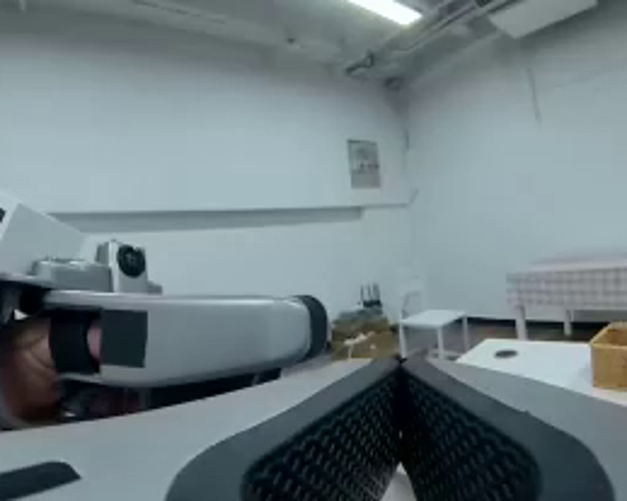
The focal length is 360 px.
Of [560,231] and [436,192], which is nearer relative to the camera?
[560,231]

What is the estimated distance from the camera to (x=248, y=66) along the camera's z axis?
3.34 meters

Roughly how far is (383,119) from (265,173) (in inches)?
68.55

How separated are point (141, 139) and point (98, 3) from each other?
1.18 meters

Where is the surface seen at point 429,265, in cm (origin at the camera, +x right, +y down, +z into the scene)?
(138.1, 20.5, 428.6)

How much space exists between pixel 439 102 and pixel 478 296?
7.560 feet

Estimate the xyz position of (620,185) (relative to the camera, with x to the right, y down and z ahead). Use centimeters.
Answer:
(254.2, -45.4, 233.9)

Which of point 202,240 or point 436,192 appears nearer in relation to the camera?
point 202,240

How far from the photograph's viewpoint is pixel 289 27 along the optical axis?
3.04m

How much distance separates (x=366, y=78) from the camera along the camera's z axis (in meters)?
4.10

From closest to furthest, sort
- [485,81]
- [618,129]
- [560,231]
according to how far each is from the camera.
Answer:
[618,129]
[560,231]
[485,81]

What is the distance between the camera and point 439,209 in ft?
13.36

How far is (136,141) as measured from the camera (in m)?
2.87

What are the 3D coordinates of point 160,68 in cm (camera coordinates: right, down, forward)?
(-139.2, -150.7, 292.7)

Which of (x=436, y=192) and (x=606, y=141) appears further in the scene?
(x=436, y=192)

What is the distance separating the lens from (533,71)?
283.7 centimetres

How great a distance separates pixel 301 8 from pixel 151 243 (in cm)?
251.7

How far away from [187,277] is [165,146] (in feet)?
3.60

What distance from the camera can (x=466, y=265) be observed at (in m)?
3.84

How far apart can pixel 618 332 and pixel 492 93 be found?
3.44 meters

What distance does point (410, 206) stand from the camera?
4.46 m

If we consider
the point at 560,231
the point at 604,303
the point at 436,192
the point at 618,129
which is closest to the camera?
the point at 604,303

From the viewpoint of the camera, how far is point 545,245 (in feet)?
9.90
